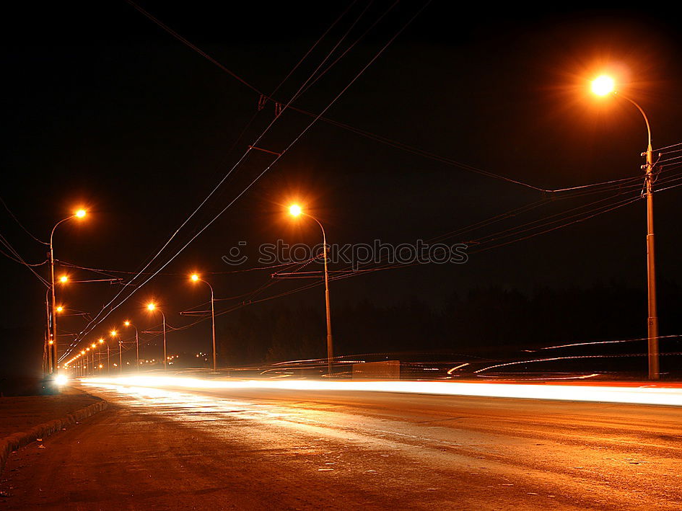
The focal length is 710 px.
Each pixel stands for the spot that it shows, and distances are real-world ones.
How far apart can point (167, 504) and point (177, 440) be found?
574 cm

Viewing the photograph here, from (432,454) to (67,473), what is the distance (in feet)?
15.7

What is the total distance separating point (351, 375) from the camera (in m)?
42.0

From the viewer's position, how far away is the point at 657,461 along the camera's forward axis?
8.23 m

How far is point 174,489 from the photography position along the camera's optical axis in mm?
7862

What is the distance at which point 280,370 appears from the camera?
69157 millimetres

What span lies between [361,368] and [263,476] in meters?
32.8

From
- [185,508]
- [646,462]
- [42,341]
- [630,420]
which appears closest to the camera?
[185,508]

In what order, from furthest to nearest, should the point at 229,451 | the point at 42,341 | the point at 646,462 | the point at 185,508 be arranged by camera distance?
the point at 42,341, the point at 229,451, the point at 646,462, the point at 185,508

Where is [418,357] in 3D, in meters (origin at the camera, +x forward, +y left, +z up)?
(73.77, -7.99, -10.61)

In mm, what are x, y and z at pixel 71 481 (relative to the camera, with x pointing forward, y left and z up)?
(8698, 3273, -2748)

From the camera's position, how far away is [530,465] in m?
8.28

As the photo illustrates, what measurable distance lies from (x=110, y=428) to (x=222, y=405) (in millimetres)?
6482

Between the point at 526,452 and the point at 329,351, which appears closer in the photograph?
the point at 526,452

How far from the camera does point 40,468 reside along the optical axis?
32.3ft

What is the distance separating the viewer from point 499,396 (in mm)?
21691

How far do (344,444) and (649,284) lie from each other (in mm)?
15288

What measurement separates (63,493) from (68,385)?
5846 centimetres

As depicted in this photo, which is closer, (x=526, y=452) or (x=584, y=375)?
(x=526, y=452)

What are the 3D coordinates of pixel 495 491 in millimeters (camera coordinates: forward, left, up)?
(6995, -1516, -2317)

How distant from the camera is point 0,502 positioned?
751cm

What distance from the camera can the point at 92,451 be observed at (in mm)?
11577

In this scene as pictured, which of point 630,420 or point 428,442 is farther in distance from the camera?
point 630,420
